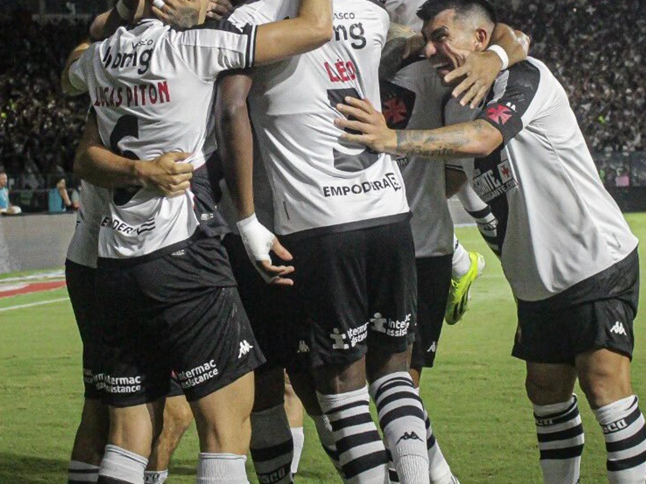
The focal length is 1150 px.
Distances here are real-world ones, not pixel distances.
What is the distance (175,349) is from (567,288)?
1.70 m

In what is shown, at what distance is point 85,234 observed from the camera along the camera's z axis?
4597 mm

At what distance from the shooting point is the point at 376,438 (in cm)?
434

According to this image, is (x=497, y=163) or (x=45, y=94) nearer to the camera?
(x=497, y=163)

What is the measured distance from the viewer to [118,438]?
13.2 ft

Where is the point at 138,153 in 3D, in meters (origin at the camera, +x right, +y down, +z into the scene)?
(-0.65, -0.31, 4.03)

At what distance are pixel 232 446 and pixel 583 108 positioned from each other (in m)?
45.8

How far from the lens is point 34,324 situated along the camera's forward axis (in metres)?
13.3

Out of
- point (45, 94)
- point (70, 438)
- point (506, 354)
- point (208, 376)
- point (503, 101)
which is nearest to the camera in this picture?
point (208, 376)

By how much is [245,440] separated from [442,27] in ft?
6.20

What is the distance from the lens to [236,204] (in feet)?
13.7

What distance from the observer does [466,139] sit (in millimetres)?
4494

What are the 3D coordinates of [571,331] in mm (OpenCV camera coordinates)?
(997, 359, 4708)

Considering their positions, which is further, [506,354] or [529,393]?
[506,354]

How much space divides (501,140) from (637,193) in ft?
130

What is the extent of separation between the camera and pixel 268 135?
4.38 metres

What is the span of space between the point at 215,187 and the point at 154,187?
0.50 m

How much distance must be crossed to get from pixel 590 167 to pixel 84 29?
154 ft

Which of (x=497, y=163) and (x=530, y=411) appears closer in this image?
(x=497, y=163)

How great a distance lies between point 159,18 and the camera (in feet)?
13.3

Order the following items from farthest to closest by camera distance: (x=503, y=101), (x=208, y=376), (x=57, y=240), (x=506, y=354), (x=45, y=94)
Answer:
(x=45, y=94) → (x=57, y=240) → (x=506, y=354) → (x=503, y=101) → (x=208, y=376)

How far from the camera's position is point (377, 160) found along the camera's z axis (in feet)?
14.6

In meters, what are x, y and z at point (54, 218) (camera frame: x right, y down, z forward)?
(-5.62, -0.49, 23.75)
